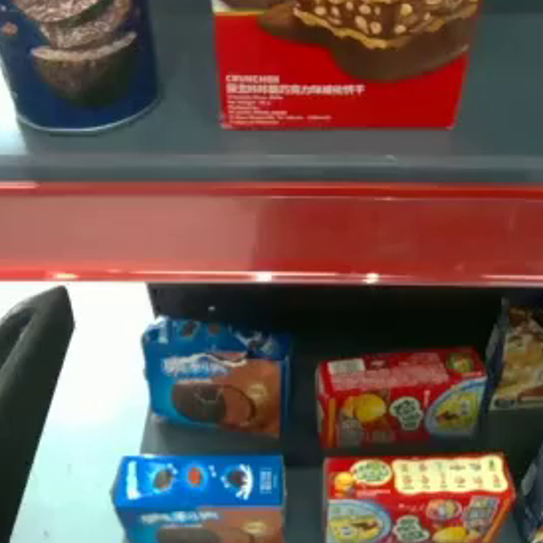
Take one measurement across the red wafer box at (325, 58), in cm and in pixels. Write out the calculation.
Actual size ≈ 9.5 cm
Endpoints: (218, 58), (466, 58)
Size in the image = 466 − 218 = 248 px
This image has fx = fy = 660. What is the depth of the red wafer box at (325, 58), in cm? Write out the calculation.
Distance from the camera = focal length × actual size / size in the image = 660 × 9.5 / 248 = 25.3 cm
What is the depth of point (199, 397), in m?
0.637
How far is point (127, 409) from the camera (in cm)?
129.4
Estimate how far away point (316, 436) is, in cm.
64.6
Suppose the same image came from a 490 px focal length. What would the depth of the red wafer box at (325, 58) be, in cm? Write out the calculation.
Distance from the camera = focal length × actual size / size in the image = 490 × 9.5 / 248 = 18.8 cm
